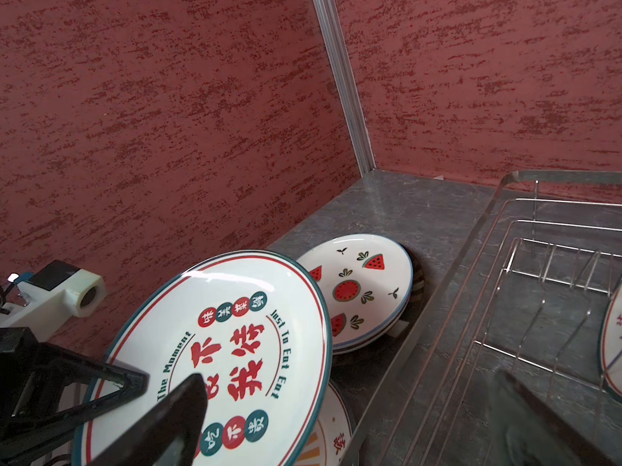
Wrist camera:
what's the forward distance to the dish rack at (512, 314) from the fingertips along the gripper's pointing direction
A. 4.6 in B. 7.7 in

B.

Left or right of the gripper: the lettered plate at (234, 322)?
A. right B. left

B.

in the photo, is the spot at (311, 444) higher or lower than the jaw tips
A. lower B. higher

A.

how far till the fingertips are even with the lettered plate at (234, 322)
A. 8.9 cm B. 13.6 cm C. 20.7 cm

B.

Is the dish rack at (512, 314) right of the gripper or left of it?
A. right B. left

A.

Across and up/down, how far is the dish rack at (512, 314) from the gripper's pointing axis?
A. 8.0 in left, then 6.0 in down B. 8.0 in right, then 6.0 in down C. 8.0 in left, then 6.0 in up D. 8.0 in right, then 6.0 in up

B.

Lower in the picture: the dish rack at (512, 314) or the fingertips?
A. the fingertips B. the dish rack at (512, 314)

A.

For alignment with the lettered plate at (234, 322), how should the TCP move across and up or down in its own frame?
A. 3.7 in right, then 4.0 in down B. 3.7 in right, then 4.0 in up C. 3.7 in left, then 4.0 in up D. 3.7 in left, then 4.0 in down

D.

